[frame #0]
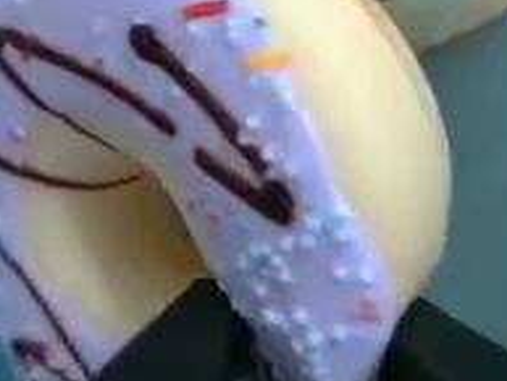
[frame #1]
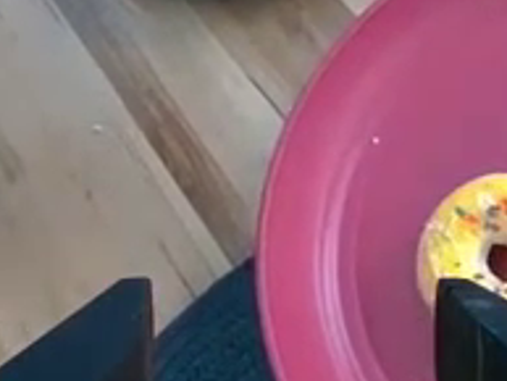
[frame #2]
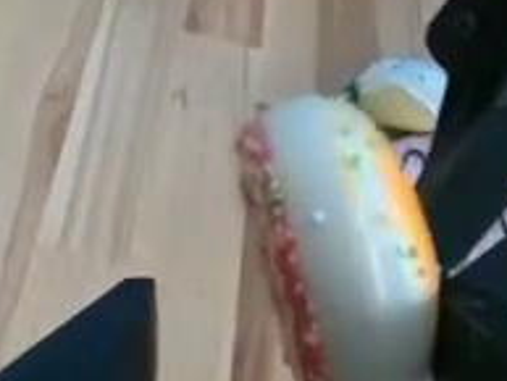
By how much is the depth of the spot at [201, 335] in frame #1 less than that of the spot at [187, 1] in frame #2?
19.1 centimeters
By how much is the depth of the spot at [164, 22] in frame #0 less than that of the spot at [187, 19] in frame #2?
37.7 centimeters
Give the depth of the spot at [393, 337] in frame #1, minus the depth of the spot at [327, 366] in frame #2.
15.0 centimeters
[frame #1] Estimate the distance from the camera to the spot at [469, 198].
approx. 24.5 centimeters
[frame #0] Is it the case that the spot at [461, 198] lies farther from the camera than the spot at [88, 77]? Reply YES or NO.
YES
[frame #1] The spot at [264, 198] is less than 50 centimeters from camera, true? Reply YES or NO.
YES
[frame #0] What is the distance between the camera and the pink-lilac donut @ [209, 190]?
approx. 9.3 centimeters
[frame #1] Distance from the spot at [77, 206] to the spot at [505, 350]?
approx. 25.8 centimeters
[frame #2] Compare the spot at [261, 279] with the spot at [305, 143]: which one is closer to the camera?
the spot at [305, 143]
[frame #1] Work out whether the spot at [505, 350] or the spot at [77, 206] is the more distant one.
the spot at [77, 206]
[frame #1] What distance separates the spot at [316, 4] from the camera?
approx. 31.3 centimeters
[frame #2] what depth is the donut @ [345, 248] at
approx. 10.3 centimeters
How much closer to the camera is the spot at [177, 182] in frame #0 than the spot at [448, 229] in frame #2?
3.1 centimeters
